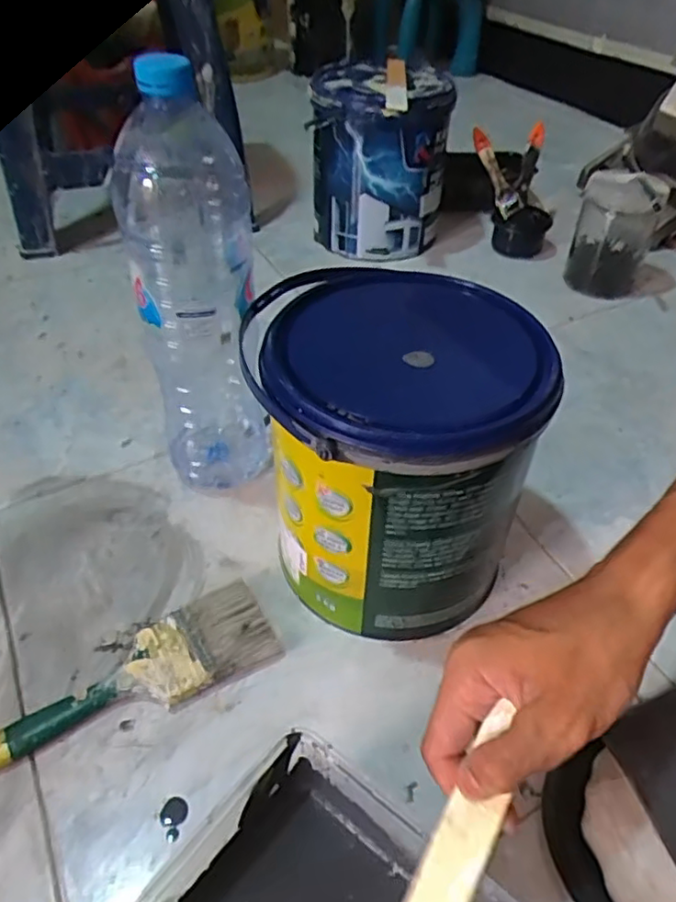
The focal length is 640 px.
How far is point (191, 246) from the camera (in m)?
0.439
